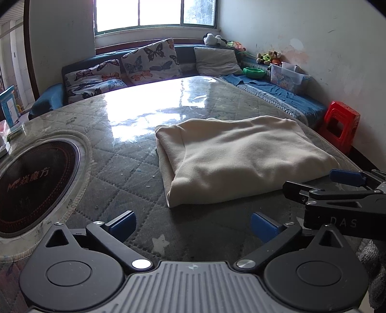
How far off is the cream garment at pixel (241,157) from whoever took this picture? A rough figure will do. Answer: The cream garment at pixel (241,157) sits about 0.21 m away.
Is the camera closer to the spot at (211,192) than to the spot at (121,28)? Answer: yes
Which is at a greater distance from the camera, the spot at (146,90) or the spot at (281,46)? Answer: The spot at (281,46) is more distant.
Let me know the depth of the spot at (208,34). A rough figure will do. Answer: It's 1.91 m away.
